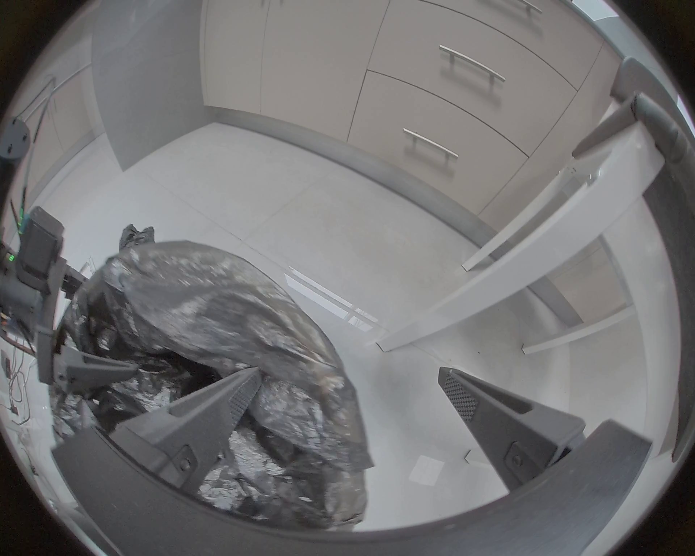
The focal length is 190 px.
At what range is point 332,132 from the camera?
489mm

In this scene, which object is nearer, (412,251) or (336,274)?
(336,274)

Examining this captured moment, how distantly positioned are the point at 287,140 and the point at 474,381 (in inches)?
34.45

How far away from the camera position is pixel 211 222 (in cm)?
38.8

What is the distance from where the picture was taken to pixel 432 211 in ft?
1.954

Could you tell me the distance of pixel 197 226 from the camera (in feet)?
1.224

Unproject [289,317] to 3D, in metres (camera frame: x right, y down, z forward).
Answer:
(-0.031, 0.021, 0.098)

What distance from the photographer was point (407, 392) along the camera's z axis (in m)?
0.315

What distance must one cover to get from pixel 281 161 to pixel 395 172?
0.384 m

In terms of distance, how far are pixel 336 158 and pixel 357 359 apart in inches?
25.61

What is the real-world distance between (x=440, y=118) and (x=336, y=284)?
471mm

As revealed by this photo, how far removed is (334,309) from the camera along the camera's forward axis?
0.363m

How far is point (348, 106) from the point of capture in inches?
15.99

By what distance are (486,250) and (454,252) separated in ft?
0.372

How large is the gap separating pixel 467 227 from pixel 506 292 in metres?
0.551

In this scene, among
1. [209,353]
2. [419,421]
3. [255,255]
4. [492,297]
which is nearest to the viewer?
[209,353]

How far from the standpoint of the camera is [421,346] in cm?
36.8

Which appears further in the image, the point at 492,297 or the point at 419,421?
the point at 419,421

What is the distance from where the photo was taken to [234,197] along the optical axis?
1.444 feet

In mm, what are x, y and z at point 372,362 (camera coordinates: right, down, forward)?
(47, 156, 330)

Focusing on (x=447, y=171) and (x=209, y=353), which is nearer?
(x=209, y=353)

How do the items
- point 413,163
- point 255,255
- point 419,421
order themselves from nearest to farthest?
1. point 419,421
2. point 255,255
3. point 413,163

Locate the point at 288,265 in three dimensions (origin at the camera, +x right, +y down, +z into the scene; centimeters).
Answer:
(-12.4, -2.7, 38.4)
